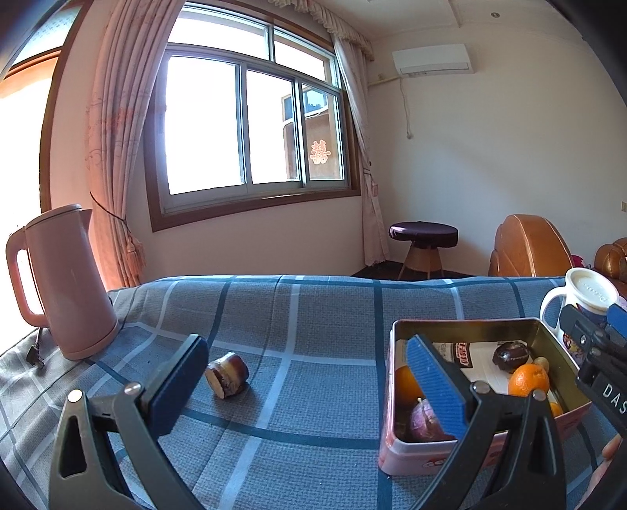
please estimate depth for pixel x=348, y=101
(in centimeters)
About 186.9 cm.
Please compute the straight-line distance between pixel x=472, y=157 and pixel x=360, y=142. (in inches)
About 43.6 in.
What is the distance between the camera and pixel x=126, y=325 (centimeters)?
About 32.2 cm.
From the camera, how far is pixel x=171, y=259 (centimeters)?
About 104.0 cm.
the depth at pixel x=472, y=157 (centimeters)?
About 166.9 cm.
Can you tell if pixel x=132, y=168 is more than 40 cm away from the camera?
Yes.
